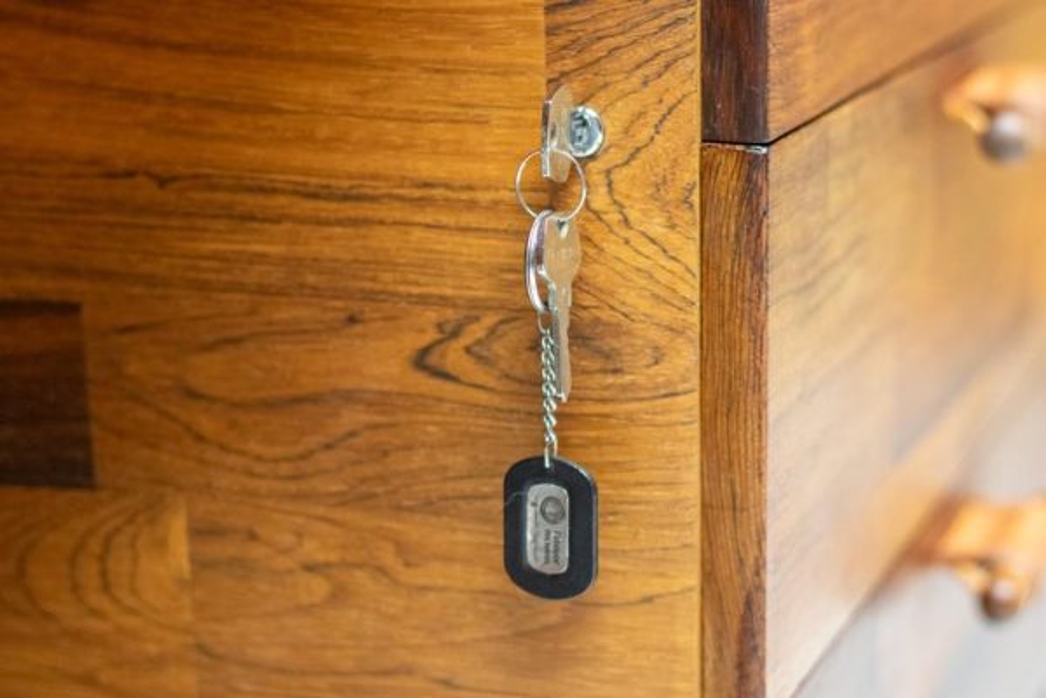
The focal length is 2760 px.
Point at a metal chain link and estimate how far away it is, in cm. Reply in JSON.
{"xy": [548, 391], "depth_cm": 81.5}
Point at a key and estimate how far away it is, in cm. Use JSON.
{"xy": [560, 290], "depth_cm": 80.1}
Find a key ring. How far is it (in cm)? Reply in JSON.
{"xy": [555, 213], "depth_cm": 80.3}
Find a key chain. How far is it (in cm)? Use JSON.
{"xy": [550, 479], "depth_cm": 81.8}
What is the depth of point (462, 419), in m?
0.84
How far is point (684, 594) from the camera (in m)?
0.83
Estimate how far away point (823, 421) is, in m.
0.88
